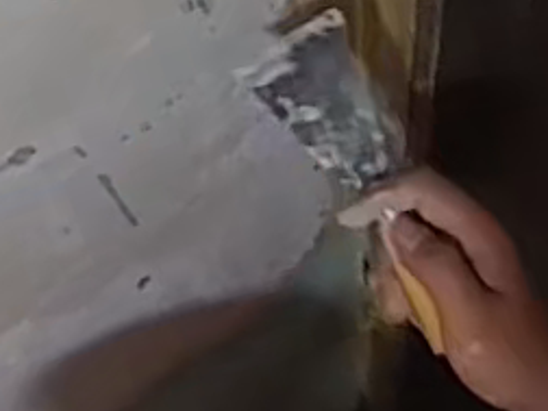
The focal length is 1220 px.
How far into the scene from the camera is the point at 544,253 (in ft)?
3.123

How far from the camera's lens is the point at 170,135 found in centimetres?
65.4

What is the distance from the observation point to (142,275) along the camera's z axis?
0.774 m

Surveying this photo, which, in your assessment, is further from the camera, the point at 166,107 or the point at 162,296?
the point at 162,296

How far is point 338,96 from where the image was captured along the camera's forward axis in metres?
0.561

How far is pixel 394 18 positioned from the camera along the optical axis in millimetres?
641

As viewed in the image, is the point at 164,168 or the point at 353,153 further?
the point at 164,168

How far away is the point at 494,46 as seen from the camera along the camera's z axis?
720 millimetres

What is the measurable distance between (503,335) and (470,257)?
3.8 cm

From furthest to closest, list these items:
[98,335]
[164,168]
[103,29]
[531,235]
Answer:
[531,235] > [98,335] > [164,168] > [103,29]

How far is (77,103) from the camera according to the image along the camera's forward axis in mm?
566

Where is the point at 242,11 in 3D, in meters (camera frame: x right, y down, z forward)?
(-0.015, -0.094, 0.595)

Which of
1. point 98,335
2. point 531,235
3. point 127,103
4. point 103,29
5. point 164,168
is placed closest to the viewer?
point 103,29

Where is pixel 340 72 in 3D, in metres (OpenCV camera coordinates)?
(0.031, -0.061, 0.562)

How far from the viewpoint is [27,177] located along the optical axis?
0.587 metres

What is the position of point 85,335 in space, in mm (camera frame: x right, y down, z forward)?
(-118, 82, 785)

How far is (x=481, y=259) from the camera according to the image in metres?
0.539

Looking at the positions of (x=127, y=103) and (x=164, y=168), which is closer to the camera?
(x=127, y=103)

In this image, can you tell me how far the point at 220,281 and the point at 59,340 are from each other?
158mm

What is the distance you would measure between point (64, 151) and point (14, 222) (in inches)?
2.29

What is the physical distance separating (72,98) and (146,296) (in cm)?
27.1

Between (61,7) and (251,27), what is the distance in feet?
0.433

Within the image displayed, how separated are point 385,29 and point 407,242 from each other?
0.166 m
